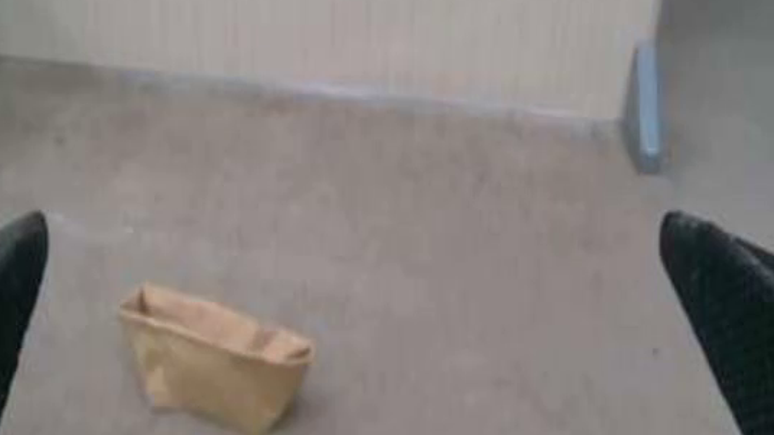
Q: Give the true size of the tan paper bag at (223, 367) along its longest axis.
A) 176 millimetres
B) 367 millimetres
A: A) 176 millimetres
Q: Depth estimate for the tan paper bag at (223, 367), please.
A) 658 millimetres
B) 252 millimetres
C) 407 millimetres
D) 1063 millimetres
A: A) 658 millimetres
